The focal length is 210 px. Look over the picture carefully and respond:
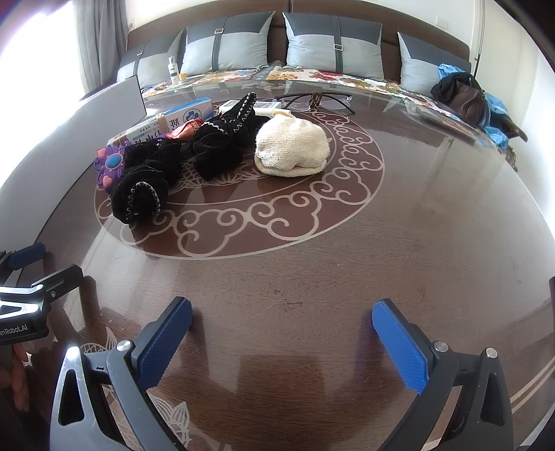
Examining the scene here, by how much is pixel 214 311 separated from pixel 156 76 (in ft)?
5.099

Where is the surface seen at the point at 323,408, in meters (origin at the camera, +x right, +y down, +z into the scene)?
(0.021, 0.086, 0.081)

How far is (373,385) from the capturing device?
3.37 inches

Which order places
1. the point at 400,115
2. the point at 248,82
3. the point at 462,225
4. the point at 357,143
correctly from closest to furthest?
the point at 462,225, the point at 357,143, the point at 400,115, the point at 248,82

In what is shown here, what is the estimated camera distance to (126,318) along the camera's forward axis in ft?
0.343

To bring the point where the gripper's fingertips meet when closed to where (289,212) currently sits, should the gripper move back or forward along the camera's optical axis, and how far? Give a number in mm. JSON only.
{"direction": "forward", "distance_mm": 27}

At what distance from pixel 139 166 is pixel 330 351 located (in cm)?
18.2

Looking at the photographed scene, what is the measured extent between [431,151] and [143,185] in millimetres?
343

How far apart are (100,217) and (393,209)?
0.277 m

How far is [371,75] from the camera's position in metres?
0.857

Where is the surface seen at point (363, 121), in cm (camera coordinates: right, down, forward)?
(12.4, -17.5, 27.2)

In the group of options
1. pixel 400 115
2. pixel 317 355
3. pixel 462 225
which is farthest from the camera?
pixel 400 115

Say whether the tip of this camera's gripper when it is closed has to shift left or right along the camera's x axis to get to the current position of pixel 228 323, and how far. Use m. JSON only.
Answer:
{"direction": "left", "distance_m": 0.030}

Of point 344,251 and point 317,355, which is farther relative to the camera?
point 344,251

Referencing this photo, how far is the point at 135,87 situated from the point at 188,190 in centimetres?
33.4

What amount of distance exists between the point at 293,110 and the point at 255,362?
0.319m

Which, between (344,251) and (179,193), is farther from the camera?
(179,193)

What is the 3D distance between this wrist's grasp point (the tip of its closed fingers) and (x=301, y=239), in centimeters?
3.9

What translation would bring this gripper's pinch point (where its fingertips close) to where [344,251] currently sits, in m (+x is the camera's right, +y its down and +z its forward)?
(0.041, -0.027, 0.008)

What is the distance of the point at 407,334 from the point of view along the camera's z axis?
0.072 m

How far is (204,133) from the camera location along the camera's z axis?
164 millimetres

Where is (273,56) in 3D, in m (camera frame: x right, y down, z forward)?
(-0.045, -1.063, 0.920)

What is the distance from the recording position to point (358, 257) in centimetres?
13.4

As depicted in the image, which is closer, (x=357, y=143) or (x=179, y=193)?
(x=179, y=193)

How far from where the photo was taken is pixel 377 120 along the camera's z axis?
0.918 ft

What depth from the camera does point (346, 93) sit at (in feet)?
1.229

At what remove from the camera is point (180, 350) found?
3.82 inches
